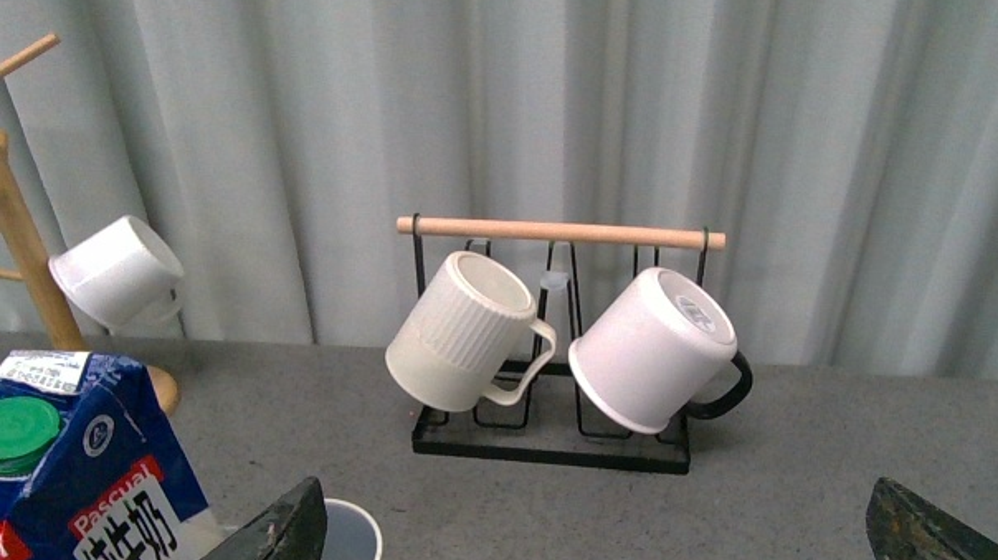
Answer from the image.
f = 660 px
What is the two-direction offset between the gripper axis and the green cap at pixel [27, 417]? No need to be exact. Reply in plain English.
The sideways and vertical offset from the gripper's axis to the green cap at pixel [27, 417] is 7 inches left and 2 inches down.
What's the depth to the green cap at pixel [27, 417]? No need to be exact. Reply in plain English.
The camera is 8 inches from the green cap at pixel [27, 417].
